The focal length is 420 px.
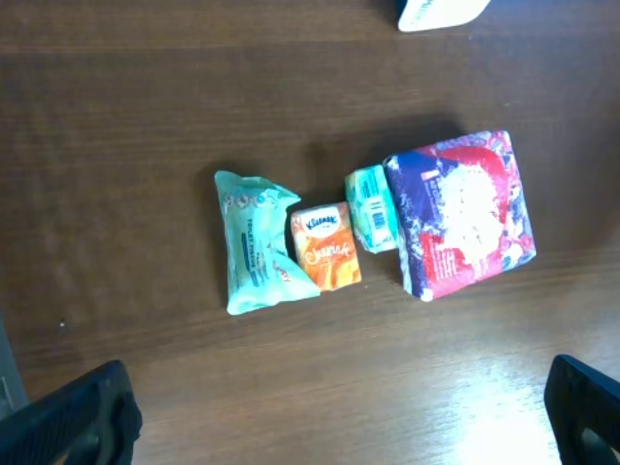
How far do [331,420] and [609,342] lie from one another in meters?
0.331

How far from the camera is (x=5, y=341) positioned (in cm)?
36.9

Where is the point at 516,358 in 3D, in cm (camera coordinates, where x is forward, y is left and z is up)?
(43.9, -22.4, -13.7)

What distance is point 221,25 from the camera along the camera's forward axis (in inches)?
15.39

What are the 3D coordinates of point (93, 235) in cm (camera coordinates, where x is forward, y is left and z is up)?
(38.0, 18.8, -0.3)

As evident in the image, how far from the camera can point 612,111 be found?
447mm

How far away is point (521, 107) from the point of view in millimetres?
431

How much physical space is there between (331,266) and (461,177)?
141 millimetres

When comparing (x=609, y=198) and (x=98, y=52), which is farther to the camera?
(x=609, y=198)

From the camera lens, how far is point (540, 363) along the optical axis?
443 millimetres

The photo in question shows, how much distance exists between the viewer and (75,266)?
0.379m

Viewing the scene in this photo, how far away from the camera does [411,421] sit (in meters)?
0.424

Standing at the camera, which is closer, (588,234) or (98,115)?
(98,115)

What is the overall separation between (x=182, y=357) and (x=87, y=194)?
167mm

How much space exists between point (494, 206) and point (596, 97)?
0.709ft

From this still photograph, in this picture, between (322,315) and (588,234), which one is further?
(588,234)

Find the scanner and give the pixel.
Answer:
[441,10]

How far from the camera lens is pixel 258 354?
0.402 metres
